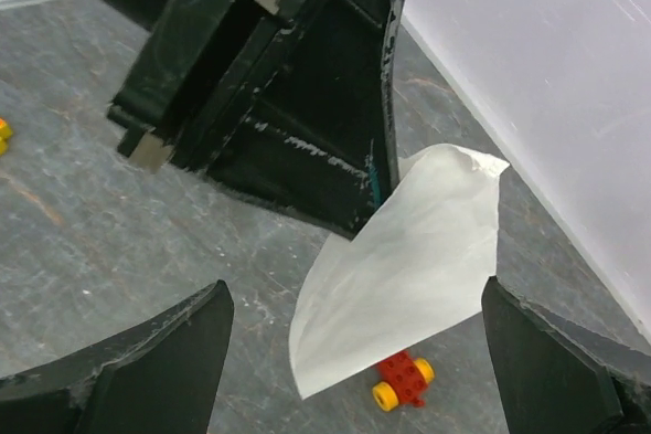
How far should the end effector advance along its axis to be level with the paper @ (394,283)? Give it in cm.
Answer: 2.5 centimeters
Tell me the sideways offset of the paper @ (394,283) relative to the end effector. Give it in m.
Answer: right 0.015 meters
